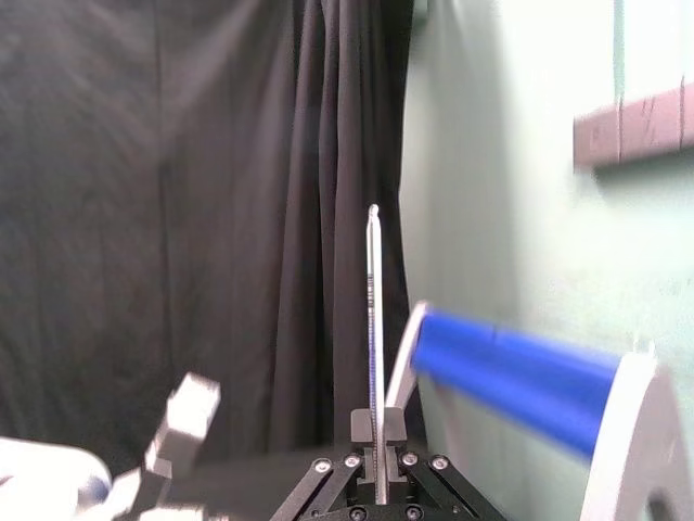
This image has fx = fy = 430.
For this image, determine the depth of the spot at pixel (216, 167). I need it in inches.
46.5 in
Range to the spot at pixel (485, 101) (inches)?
38.8 in
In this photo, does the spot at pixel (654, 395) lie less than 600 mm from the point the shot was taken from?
yes
